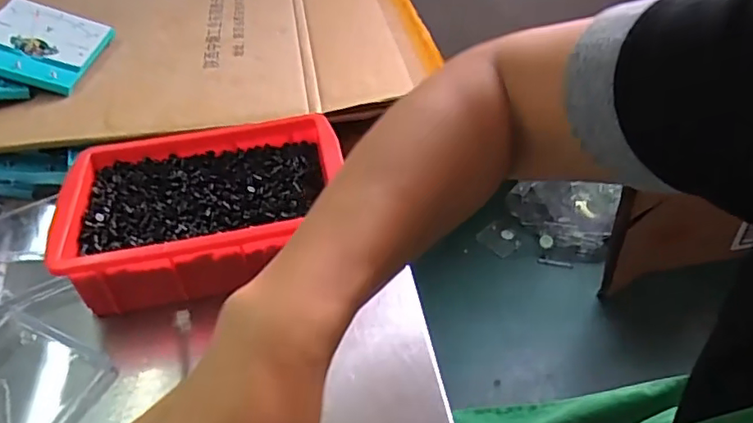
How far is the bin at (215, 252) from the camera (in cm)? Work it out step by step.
Opposite edges: (54, 214), (338, 171)
Real size ≈ 22.2 cm
Size in pixels = √((338 − 54)² + (214 − 171)²) = 287 px
Focal length ≈ 580 px
Depth = focal length × real size / size in pixels = 580 × 22.2 / 287 = 44.9 cm
